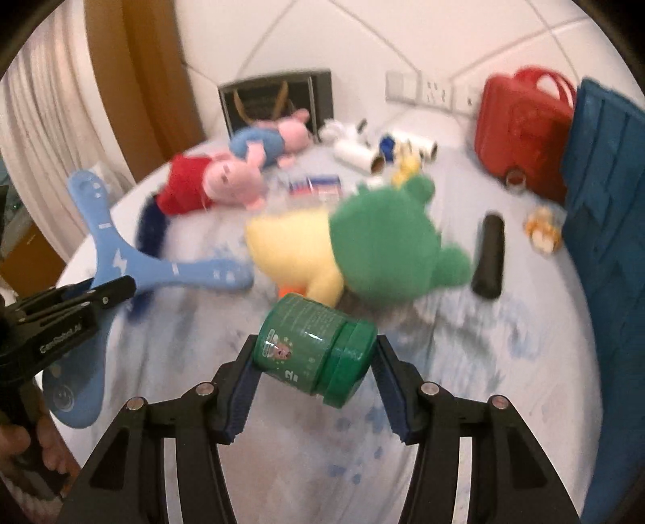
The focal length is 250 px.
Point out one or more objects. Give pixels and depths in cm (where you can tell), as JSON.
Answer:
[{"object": "green hood", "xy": [363, 253], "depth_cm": 20.2}, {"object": "black cylinder", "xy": [489, 258], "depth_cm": 24.9}, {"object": "blue crate", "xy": [605, 201]}, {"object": "green lidded jar", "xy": [315, 346], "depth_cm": 9.9}]

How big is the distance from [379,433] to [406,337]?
3.83 inches

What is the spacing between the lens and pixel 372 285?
20.5 cm

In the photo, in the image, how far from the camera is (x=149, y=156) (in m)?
0.66

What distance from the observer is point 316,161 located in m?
0.47

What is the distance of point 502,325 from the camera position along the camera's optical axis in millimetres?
220

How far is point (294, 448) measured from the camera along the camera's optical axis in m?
0.17

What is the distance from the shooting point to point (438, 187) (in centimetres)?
39.0

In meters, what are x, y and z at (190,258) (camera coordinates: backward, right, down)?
(-0.324, -0.181, -0.023)

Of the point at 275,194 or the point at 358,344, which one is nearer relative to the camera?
the point at 358,344

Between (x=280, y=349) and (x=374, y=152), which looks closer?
(x=280, y=349)

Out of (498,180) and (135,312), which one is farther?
(498,180)

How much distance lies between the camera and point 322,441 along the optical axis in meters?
0.18

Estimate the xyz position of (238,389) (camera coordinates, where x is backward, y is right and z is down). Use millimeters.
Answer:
(-81, -29, 42)

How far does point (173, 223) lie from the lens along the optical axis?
14.92 inches

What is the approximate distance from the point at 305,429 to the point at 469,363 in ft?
0.55

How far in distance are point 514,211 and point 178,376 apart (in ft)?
1.86

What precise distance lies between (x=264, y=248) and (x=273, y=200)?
20.5 cm
